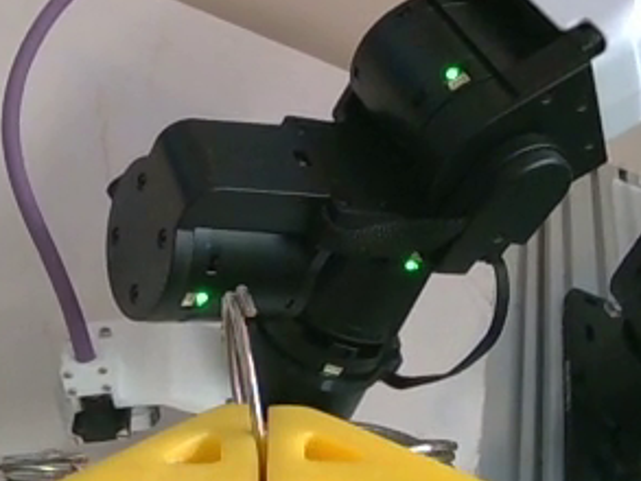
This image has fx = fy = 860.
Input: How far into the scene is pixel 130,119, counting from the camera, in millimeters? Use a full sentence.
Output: Measured from the camera, pixel 130,119 is 653 millimeters away.
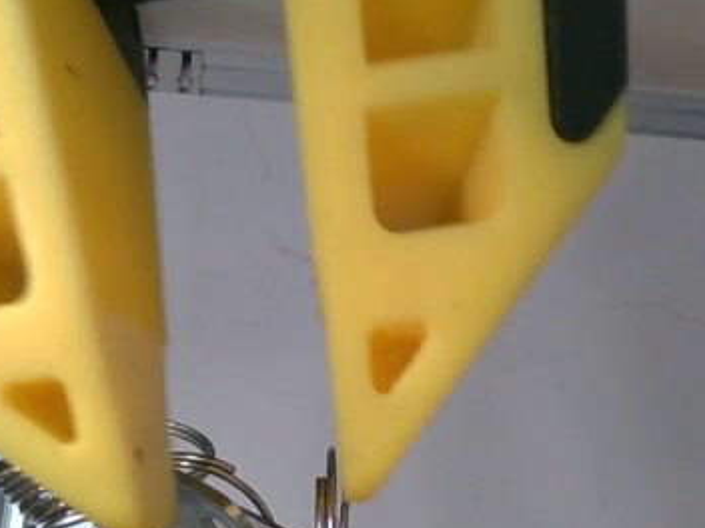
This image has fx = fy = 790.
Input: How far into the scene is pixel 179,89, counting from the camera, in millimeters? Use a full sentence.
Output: Measured from the camera, pixel 179,89 is 695 millimeters away.
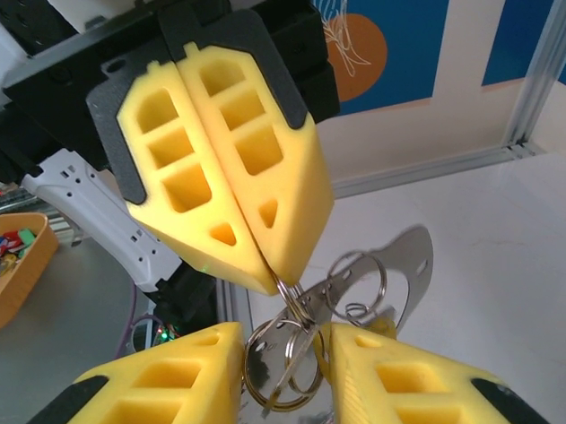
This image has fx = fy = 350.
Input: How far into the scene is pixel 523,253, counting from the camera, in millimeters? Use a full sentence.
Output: Measured from the camera, pixel 523,253 is 589 millimeters away.
